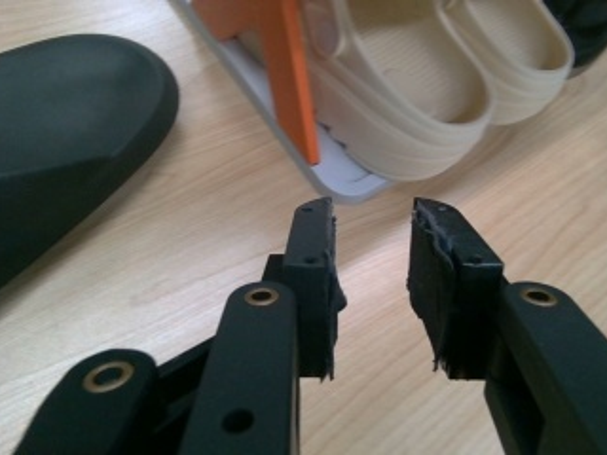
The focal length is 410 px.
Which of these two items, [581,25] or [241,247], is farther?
[581,25]

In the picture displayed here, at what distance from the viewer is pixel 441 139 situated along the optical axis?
21.9cm

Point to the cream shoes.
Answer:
(414, 93)

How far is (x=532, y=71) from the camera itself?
251mm

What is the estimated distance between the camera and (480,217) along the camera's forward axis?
0.28 meters

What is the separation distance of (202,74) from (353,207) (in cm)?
13.3

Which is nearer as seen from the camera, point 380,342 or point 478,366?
point 478,366

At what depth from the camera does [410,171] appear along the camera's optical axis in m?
0.24

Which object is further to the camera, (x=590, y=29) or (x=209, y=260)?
(x=590, y=29)

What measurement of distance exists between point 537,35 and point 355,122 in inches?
6.57

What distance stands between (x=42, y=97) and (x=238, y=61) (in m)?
0.11

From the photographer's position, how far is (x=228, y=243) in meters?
0.23

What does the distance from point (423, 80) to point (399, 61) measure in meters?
0.02

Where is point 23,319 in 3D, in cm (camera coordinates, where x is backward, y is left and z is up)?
(-19.5, 12.7, -4.2)

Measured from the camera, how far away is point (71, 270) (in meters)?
0.21

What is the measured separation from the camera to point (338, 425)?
0.20 meters

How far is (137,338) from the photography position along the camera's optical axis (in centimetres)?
20.1

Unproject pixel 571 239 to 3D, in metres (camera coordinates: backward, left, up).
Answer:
(-0.284, -0.194, -0.009)

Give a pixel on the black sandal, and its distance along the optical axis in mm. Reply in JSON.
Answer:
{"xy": [25, 162], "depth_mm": 193}
